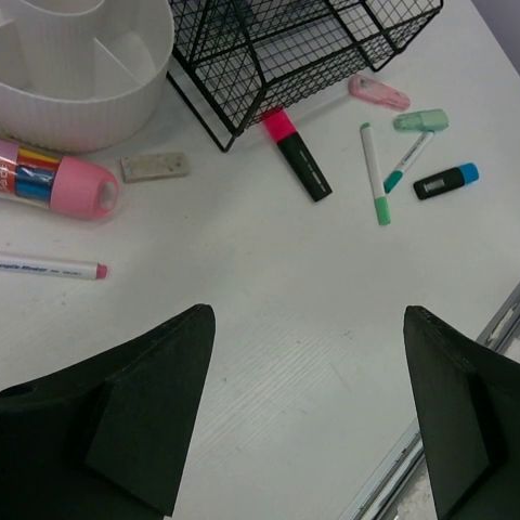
1. left or right to line up w/ the black-and-pink highlighter near 298,155? Answer in JSON.
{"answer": "left"}
2. Lateral offset, tool tip to the pink-capped marker tube near 39,181 in millimetres? Answer in JSON. Use signs: + is right.
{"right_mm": -196}
3. Along the approach axis, how far is the pink-capped marker tube near 39,181 ahead of the jaws in millimetres? Answer in JSON.
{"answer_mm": 151}
